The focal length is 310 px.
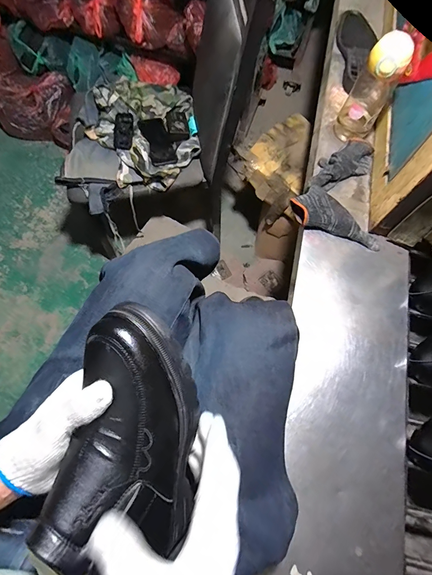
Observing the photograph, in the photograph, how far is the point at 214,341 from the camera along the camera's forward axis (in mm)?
433

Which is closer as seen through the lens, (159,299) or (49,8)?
(159,299)

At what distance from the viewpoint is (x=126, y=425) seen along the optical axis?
277 mm

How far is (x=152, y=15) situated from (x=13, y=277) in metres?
1.17

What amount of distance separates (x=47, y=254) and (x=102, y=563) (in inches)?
49.70

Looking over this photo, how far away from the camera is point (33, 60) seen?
1420mm

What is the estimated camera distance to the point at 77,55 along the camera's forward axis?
54.48 inches

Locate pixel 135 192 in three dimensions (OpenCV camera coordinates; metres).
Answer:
(-0.243, -0.288, 0.949)

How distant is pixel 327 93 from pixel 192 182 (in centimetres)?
44.0

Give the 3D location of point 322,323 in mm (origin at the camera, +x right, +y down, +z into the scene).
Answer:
(192, 66, 566)

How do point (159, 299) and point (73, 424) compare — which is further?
point (159, 299)

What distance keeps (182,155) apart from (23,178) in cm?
94.1

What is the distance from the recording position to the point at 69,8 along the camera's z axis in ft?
4.21

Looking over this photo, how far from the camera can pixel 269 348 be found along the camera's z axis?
40.4 cm

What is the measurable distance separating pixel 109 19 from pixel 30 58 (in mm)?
425

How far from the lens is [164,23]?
1.25 metres

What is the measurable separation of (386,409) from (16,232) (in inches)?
57.72

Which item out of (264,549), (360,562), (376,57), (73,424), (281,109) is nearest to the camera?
(73,424)

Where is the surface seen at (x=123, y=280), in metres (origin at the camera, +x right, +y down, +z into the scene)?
(-0.125, -0.009, 0.423)

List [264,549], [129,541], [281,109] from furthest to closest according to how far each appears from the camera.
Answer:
[281,109] > [264,549] > [129,541]

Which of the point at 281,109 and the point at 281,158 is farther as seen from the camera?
the point at 281,109

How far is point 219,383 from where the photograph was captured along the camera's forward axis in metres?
0.40

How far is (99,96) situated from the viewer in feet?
3.26
